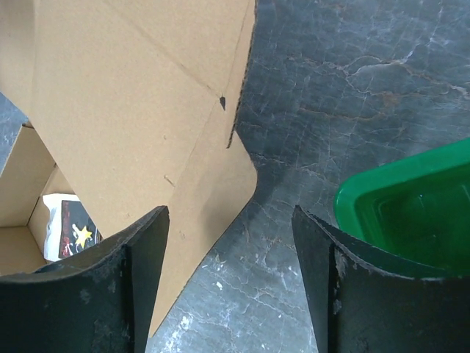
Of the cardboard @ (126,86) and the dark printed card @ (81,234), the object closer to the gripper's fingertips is the cardboard.
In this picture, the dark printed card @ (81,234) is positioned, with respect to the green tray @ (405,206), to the left.
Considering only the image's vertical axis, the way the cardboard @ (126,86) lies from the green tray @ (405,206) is up.
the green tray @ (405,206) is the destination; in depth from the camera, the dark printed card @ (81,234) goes closer
